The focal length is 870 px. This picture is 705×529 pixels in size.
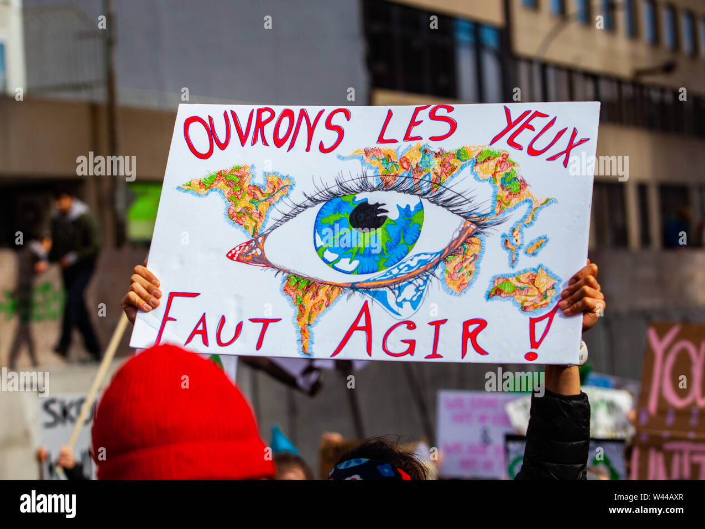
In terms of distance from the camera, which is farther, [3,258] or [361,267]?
[3,258]

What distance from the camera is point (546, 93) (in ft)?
95.6

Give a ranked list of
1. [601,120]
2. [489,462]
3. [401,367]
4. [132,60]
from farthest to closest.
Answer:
1. [601,120]
2. [132,60]
3. [401,367]
4. [489,462]

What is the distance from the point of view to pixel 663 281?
1744 cm

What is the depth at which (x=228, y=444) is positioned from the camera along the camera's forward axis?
64.9 inches

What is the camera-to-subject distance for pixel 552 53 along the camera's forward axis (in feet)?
97.3

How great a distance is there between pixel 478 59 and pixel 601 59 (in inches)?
292

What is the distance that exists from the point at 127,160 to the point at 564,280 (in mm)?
17004

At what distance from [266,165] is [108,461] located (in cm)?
100

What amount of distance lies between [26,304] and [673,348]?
6.60 meters

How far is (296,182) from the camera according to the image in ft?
7.73

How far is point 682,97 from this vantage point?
5.97 meters

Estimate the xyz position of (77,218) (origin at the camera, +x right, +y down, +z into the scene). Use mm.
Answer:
(-2801, -470, 8865)

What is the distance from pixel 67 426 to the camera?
5.55 m

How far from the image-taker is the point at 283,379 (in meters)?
7.01

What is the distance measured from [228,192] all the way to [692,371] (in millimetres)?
2816

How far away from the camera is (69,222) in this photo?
8.88 metres

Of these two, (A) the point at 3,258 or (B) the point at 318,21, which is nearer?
(A) the point at 3,258

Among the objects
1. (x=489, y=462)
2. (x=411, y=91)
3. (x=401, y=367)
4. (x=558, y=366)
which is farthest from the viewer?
(x=411, y=91)

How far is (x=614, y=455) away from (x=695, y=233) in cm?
2129

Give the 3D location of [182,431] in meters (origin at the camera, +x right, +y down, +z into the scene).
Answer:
(-0.32, 0.31, 1.62)

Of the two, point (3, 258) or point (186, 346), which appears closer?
point (186, 346)

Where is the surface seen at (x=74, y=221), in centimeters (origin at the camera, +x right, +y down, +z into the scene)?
(-283, -44, 886)
